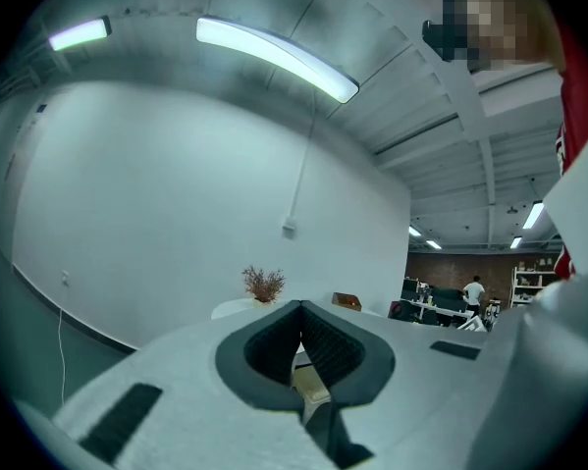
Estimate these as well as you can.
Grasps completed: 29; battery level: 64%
Q1. Are the camera and the table at (231, 309) less than 100 cm apart?
A1. yep

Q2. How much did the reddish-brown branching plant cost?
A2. The photo can't tell us what the plant cost.

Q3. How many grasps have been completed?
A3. 29 grasps have been completed.

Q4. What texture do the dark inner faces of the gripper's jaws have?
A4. The inner faces of the jaws are covered in fine ridges.

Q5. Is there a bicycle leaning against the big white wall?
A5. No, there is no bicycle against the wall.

